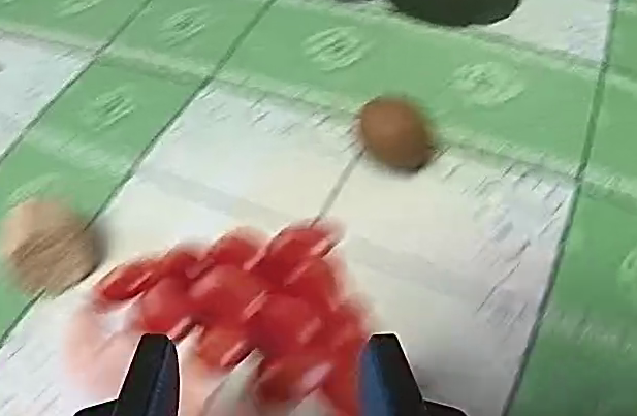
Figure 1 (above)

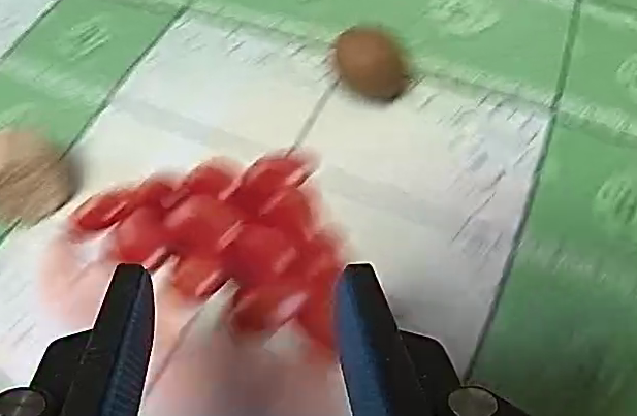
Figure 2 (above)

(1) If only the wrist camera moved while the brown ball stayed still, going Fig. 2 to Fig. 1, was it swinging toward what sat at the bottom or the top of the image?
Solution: the top
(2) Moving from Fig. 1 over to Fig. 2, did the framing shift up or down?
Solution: down
